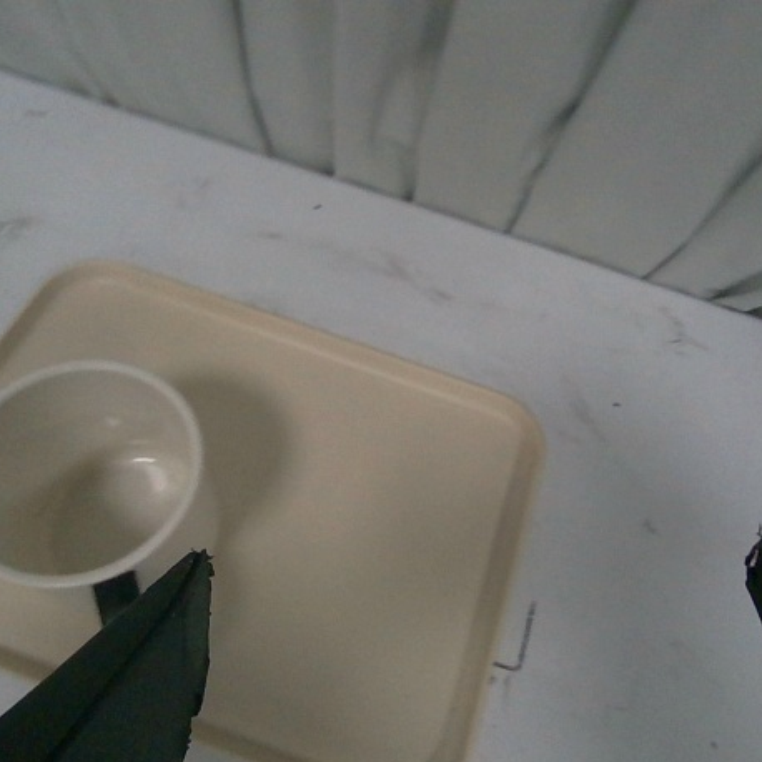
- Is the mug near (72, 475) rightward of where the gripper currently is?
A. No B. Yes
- A
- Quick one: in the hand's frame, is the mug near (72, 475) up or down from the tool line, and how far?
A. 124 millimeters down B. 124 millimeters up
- A
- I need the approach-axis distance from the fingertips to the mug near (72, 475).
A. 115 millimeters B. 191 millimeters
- B
